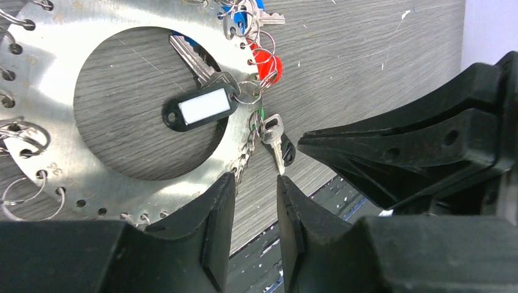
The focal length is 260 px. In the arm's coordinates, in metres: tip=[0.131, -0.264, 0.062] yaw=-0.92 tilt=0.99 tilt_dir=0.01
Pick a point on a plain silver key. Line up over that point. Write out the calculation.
Plain silver key: at (274, 131)
Where the gripper would land: (215, 168)
Gap right in the image ~ 0.058 m
Gap up in the image ~ 0.022 m
Image right, in the arm's axes = (cos(yaw), sin(yaw)) = (cos(-0.92), sin(-0.92)) = (0.606, -0.796)
Image up, in the arm's axes = (-sin(yaw), cos(yaw)) = (0.796, 0.606)
Move = gap right * image right + gap up * image up = 0.058 * (0.606, -0.796) + 0.022 * (0.796, 0.606) = (0.053, -0.033) m
New position = tip + move = (0.131, -0.264) + (0.053, -0.033) = (0.184, -0.297) m
Distance to move = sqrt(0.053**2 + (-0.033)**2) = 0.062 m
Already lined up (within 0.02 m)? 0.062 >= 0.02, so no
